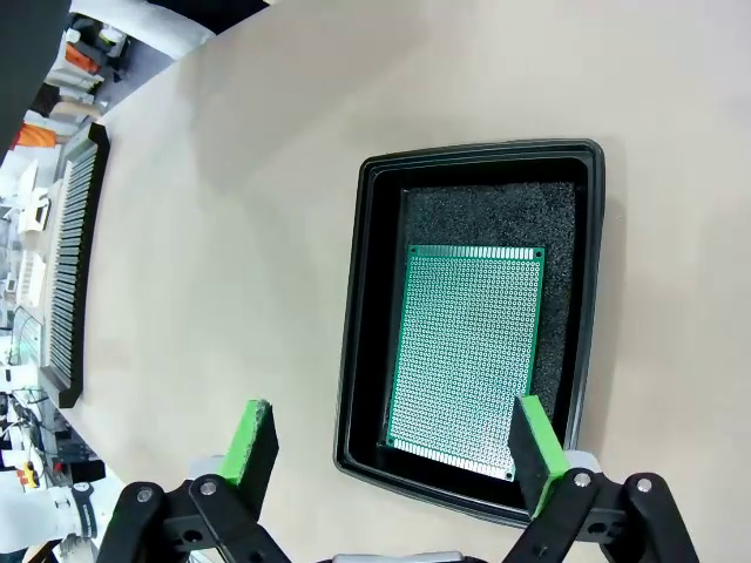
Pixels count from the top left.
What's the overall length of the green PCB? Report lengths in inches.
approx. 4.8 inches
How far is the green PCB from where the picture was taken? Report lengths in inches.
approx. 8.7 inches
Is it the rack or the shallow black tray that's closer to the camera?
the shallow black tray
